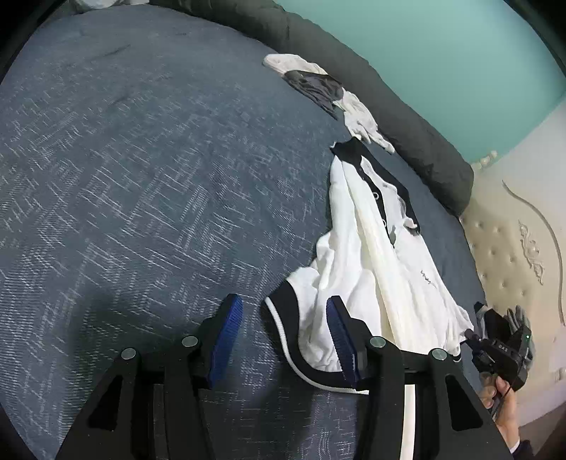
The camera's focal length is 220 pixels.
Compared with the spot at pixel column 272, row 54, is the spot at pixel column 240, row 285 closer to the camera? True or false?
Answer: True
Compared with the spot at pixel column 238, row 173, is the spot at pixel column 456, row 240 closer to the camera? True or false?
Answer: False
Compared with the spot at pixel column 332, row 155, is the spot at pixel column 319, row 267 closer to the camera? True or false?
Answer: True
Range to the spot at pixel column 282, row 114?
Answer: 28.2cm
